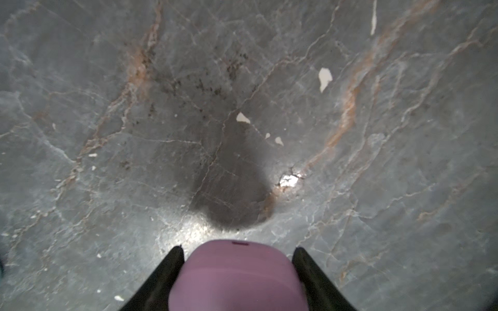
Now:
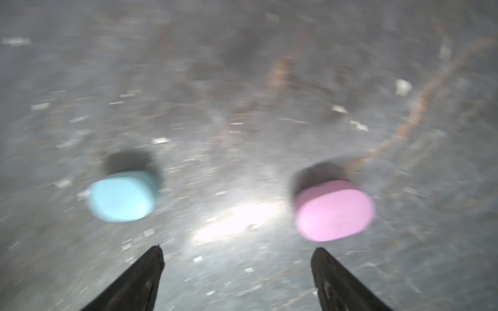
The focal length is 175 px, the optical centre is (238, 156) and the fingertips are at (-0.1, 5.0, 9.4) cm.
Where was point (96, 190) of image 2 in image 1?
out of view
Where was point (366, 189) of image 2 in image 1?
[299, 219]
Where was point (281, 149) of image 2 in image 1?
[169, 184]
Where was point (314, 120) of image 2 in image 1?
[210, 138]
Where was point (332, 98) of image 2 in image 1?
[228, 102]
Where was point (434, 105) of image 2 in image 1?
[368, 101]
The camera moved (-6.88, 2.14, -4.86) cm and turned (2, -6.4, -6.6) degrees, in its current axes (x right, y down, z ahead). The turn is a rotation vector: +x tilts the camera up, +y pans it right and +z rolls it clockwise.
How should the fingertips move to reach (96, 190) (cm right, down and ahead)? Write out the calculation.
In image 1: out of view, so can't triangulate
Estimated depth: about 15.9 cm
Right of the camera: about -12.9 cm
Down from the camera: about 2.9 cm
From the fingertips = (right, down, depth) - fingertips = (-12.9, 2.9, 15.9) - (-0.1, 5.0, 9.4) = (-12.8, -2.1, 6.5) cm
Between the fingers? no
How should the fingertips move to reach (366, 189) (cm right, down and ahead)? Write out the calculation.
In image 1: (299, 219)
Lens distortion: small
Corrected for the turn = (299, 219) rotated by (-2, 6.4, 6.6) degrees = (314, 237)
Parallax in x = 314 - 366 = -52 px
Pixels from centre = 314 - 238 = 76 px
Depth = (focal length * move right - pixels from centre * move ahead) / parallax = (175 * (-6.88) - 76 * (-4.86)) / (-52) = (-1204 - (-369.36)) / (-52) = -834.64 / (-52) = 16.1 cm
Right of the camera: about 11.9 cm
Down from the camera: about 2.8 cm
From the fingertips = (right, down, depth) - fingertips = (11.9, 2.8, 16.1) - (-0.1, 5.0, 9.4) = (12.0, -2.2, 6.7) cm
Between the fingers? no
